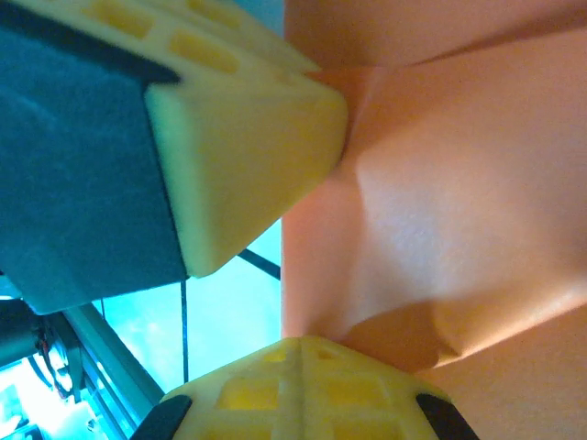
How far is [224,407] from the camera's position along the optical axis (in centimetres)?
6.3

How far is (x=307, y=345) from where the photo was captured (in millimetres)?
84

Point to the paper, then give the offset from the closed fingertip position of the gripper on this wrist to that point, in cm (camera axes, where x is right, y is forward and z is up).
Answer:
(440, 184), offset (2.3, -3.1, 4.1)

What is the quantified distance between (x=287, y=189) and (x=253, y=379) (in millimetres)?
38

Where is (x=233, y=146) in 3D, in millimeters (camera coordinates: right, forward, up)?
(-8, 50, 11)

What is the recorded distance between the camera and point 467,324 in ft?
0.208

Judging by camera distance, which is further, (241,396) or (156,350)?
(156,350)

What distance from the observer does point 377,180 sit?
71 mm

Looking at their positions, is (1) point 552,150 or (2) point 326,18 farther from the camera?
(2) point 326,18

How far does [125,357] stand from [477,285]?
10.05 inches

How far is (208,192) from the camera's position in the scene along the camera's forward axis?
51 millimetres

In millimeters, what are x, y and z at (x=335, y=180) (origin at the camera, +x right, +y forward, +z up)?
(9, 77, 9)

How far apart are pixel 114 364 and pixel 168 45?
26.1 centimetres

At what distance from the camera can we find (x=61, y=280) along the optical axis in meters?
0.060

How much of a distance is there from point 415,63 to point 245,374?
2.59 inches

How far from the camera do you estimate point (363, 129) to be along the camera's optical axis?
70 millimetres

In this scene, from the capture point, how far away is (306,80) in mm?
61

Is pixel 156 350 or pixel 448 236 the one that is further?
pixel 156 350
